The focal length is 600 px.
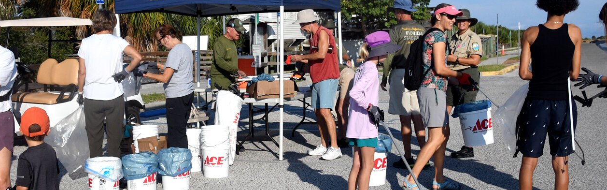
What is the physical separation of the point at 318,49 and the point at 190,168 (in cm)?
212

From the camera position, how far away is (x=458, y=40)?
21.6 ft

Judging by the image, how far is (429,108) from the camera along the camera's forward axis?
5.16 metres

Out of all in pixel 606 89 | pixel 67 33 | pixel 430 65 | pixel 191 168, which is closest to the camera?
pixel 606 89

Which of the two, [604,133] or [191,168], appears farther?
[604,133]

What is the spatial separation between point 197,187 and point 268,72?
17.6 m

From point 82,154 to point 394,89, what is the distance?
10.8ft

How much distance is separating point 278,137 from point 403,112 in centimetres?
284

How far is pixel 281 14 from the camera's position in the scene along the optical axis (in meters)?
6.52

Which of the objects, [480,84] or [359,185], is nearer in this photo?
[359,185]

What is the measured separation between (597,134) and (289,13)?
69.4 feet

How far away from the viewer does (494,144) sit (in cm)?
772

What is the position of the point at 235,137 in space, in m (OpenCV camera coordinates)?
(-0.79, 0.50, 7.06)

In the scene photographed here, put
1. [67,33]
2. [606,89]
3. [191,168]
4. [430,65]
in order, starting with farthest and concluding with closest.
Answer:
[67,33]
[191,168]
[430,65]
[606,89]

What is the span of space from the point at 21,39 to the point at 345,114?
414 inches

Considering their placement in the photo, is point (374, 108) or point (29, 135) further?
point (374, 108)

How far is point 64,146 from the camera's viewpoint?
238 inches

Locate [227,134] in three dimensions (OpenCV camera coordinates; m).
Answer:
(-0.77, 0.40, 6.18)

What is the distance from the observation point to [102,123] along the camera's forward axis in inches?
225

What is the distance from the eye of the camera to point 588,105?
447cm

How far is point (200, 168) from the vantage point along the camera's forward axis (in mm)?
6569

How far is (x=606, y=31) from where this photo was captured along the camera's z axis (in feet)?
13.7

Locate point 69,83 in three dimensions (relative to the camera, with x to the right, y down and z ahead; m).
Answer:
(-3.19, -0.16, 8.33)
